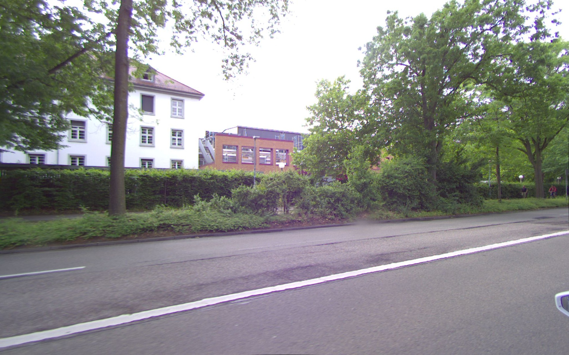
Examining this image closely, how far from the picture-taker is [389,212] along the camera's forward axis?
15.0m

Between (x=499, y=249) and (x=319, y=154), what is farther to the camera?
(x=319, y=154)

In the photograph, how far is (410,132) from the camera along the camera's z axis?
17.6 m

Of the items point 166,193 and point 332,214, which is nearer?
point 332,214

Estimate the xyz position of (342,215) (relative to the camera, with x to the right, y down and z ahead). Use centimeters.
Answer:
(254, 158, 1332)

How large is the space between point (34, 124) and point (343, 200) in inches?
630

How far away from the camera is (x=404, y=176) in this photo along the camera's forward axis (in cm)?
1625

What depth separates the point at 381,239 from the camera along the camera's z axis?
25.9 feet

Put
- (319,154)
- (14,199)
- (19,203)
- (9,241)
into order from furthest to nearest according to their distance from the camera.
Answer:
1. (319,154)
2. (14,199)
3. (19,203)
4. (9,241)

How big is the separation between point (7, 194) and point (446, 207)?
79.5 ft

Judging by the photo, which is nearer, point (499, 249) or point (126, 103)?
point (499, 249)

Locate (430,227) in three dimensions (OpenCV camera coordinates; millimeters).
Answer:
(5129, 1647, 10408)

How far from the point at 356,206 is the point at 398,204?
2.88 meters

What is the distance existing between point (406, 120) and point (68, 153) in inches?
1151

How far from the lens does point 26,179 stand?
48.0 feet

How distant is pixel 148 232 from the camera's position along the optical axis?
354 inches

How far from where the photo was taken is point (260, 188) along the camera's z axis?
40.6 feet

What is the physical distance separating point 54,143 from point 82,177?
9.45 feet

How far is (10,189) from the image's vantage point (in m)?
14.8

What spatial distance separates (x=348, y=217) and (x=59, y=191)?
1474 centimetres

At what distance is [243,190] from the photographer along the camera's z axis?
39.6ft

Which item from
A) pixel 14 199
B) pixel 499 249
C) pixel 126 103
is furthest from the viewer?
pixel 14 199

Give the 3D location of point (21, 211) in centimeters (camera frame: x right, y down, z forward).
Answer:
(-1281, 147, 1410)
